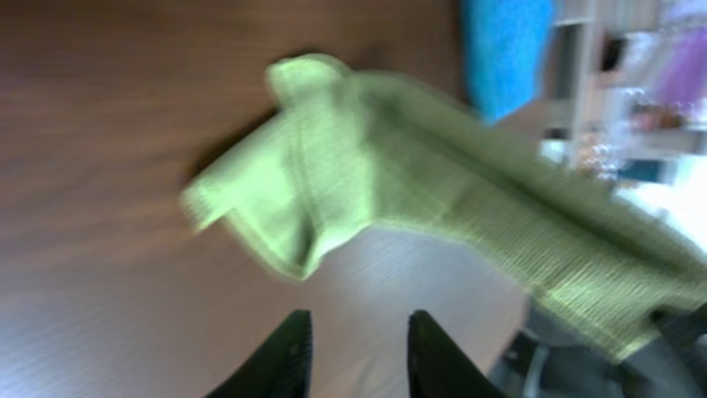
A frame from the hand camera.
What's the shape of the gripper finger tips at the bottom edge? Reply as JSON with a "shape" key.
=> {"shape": "tapered"}
the spot at 387,166 further than 44cm from cam
Return JSON.
=> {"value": false}
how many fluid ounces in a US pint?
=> 16 fluid ounces
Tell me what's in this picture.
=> A blurry wrist-camera view of a light green cloth stretched across a brown wooden surface, with dark gripper fingers at the bottom and a bright blue item and clutter at the upper right.
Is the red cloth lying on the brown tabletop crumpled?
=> The cloth is green, not red.
